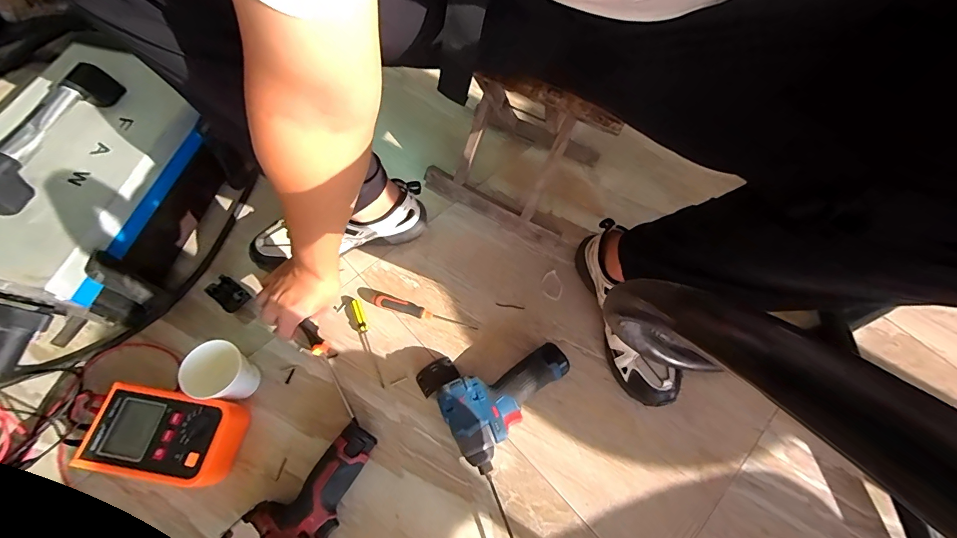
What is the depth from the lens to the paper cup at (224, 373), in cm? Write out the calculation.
Edge pixels: (177, 374), (261, 374)
Real span across the line of sight: about 11.3 cm
Span in the image = 261 - 177 = 84 px
Focal length: about 400 px
Depth = focal length * real span / span in the image = 400 * 11.3 / 84 = 53.8 cm
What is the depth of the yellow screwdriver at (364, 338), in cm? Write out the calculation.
Edge pixels: (355, 298), (381, 387)
Real span across the line of sight: about 14.1 cm
Span in the image = sqrt((381 - 355)^2 + (387 - 298)^2) = 93 px
Depth = focal length * real span / span in the image = 400 * 14.1 / 93 = 60.6 cm
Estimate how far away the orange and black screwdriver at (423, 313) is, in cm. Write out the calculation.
Edge pixels: (373, 294), (478, 329)
Real span across the line of sight: about 17.3 cm
Span in the image = sqrt((478 - 373)^2 + (329 - 294)^2) = 111 px
Depth = focal length * real span / span in the image = 400 * 17.3 / 111 = 62.3 cm
